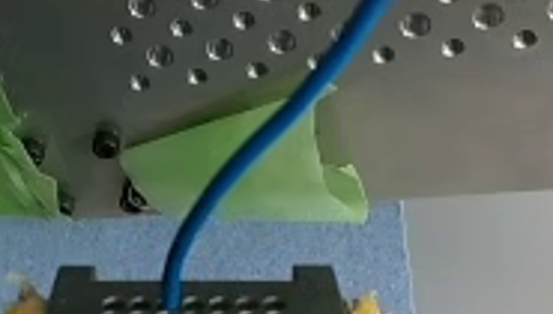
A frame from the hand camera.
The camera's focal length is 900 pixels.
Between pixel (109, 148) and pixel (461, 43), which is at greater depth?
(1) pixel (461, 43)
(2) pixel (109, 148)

2

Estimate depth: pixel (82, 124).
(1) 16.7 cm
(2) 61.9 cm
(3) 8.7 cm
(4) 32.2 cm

4

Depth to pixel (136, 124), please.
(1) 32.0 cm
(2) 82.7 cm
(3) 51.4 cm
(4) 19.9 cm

1

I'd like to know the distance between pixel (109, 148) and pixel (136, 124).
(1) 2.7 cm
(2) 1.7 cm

2

